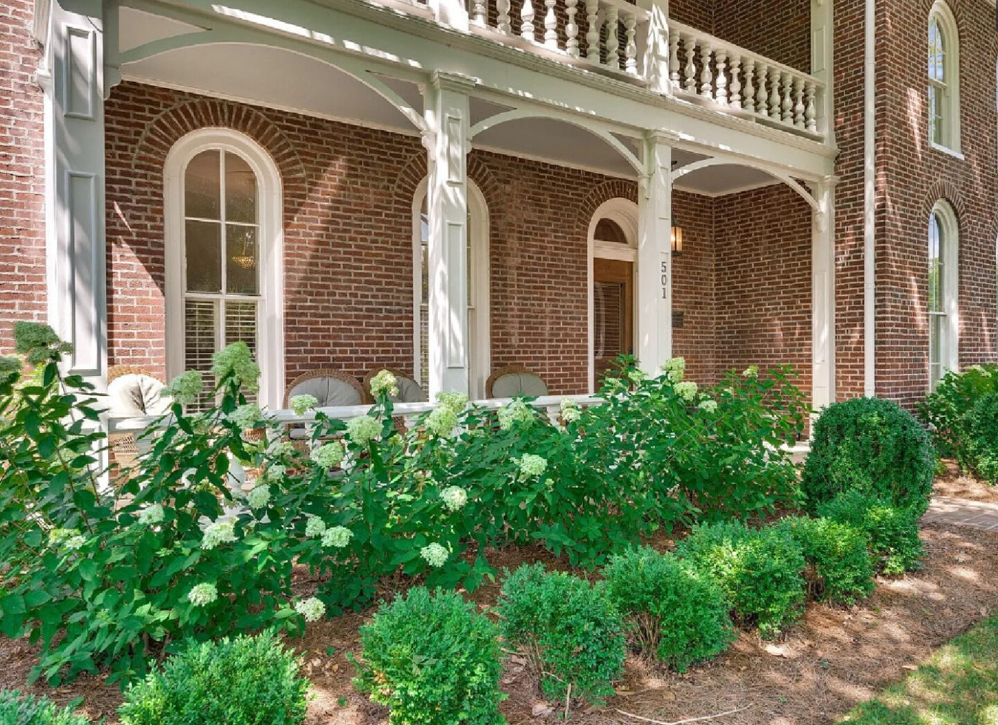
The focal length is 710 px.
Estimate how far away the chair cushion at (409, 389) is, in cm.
734.0
